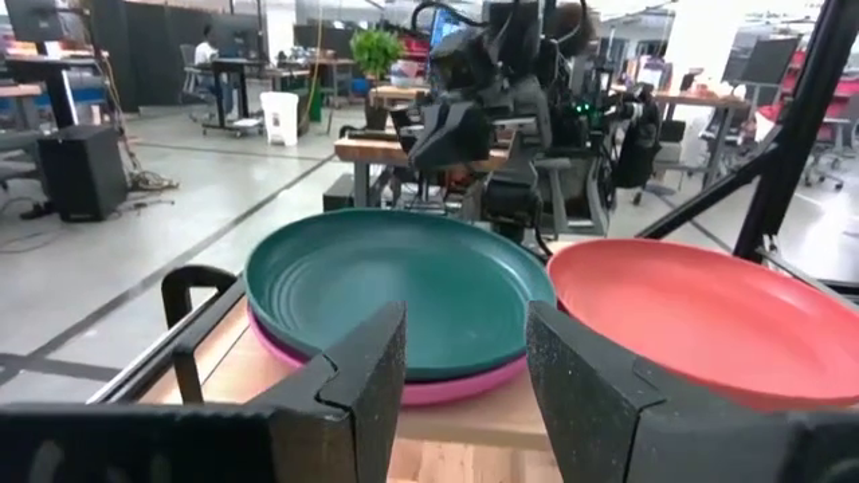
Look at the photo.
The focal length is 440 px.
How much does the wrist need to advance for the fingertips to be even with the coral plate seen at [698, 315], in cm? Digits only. 17.8
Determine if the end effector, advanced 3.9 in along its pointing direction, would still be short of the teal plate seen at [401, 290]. Yes
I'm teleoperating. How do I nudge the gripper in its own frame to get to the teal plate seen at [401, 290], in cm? left: 3.2, then down: 8.0, then forward: 18.2
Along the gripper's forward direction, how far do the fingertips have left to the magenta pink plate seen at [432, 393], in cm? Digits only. 8.1
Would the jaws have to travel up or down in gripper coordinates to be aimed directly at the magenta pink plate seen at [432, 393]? down
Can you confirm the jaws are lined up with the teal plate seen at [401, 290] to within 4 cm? No
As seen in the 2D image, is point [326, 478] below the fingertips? Yes
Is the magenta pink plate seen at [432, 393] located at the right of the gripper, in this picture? No
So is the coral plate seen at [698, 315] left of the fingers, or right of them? right
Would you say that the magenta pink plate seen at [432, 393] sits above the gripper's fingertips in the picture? No
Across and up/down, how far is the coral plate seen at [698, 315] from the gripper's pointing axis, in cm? right: 18.1, then down: 9.9
